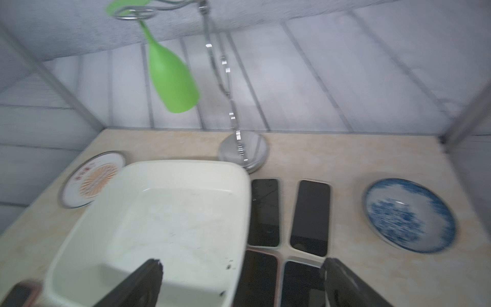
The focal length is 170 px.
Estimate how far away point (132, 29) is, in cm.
43.3
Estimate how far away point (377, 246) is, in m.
0.292
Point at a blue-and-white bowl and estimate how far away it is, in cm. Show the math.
Pixel: (409, 215)
Edge pixels: (397, 245), (422, 186)
Apparent span = sqrt((422 - 397)**2 + (245 - 186)**2) = 64 px
Actual span ~ 10.1 cm
Distance from the camera = focal length * actual span / apparent span = 170 * 10.1 / 64 = 26.8 cm
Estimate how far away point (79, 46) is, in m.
0.499
